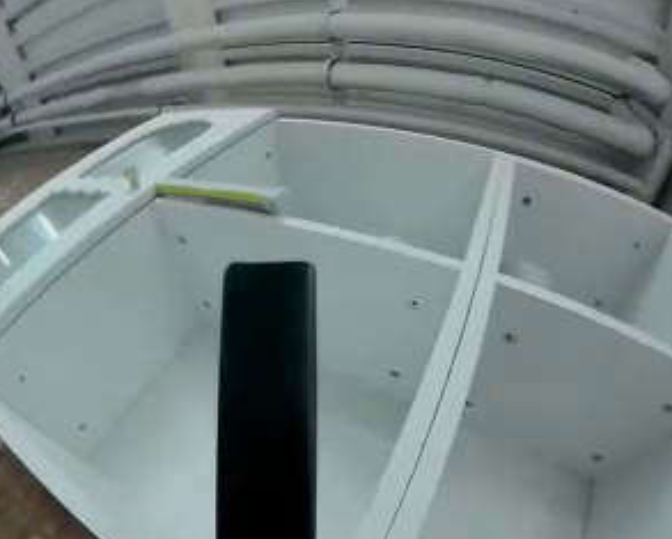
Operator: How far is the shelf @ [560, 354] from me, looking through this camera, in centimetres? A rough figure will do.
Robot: 30
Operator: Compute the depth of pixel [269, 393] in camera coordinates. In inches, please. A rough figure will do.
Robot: 3
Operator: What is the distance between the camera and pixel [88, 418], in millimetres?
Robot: 368
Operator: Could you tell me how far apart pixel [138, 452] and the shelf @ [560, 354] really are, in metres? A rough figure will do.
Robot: 0.53
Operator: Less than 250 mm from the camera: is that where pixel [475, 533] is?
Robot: no
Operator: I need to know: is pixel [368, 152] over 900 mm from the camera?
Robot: no
